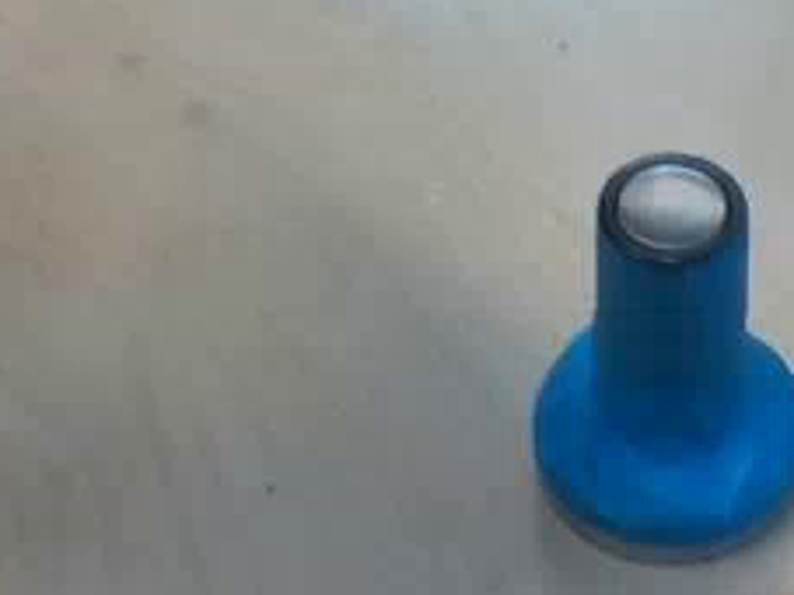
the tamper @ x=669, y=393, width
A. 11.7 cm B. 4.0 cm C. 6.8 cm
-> B. 4.0 cm
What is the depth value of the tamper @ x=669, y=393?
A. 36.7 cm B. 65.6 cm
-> A. 36.7 cm
